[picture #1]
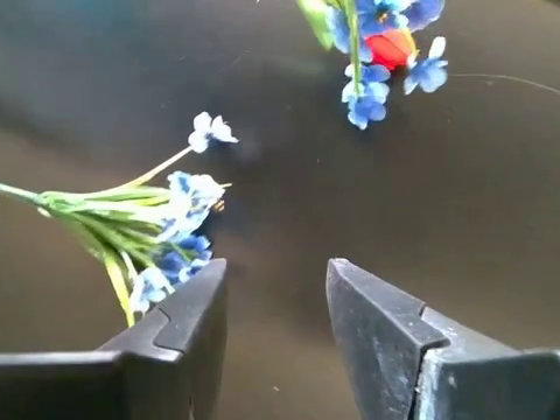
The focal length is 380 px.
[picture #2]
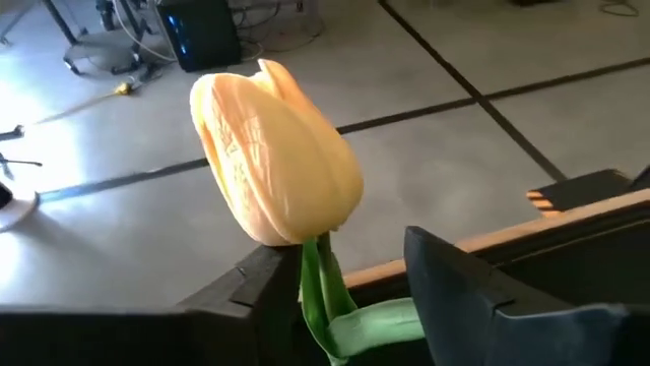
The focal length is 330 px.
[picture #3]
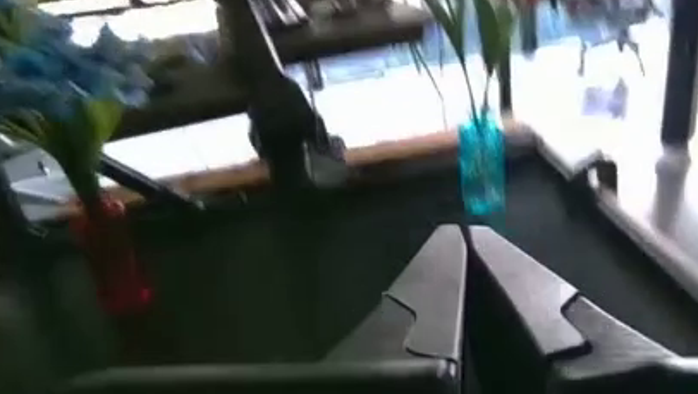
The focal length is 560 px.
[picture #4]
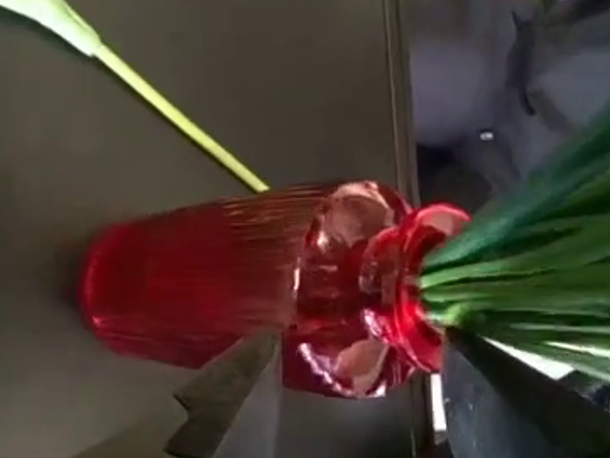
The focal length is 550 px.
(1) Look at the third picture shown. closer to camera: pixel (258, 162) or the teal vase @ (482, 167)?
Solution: the teal vase @ (482, 167)
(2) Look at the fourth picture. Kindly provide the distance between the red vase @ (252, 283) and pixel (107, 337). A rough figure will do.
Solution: around 8 cm
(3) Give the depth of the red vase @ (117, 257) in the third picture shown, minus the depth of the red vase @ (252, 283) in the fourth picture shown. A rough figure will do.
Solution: 50 cm
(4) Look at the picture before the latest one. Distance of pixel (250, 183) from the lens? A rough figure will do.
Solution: around 86 cm
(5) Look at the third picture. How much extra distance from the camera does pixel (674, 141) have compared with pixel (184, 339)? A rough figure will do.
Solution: around 194 cm
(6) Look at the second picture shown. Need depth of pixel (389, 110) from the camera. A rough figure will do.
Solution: around 210 cm
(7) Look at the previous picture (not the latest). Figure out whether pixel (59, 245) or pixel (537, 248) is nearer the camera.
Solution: pixel (537, 248)
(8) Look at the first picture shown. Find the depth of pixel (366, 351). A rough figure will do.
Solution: around 8 cm
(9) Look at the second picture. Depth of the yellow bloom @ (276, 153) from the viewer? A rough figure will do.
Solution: around 9 cm
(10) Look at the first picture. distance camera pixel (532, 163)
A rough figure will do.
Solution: around 28 cm
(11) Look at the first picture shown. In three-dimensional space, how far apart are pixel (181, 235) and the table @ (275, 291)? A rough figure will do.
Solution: around 8 cm
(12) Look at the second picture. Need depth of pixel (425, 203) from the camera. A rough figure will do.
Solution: around 158 cm
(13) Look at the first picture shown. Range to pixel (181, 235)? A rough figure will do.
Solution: around 26 cm
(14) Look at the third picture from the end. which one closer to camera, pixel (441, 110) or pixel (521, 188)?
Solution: pixel (521, 188)
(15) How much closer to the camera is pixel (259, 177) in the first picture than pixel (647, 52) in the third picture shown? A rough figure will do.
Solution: 324 cm
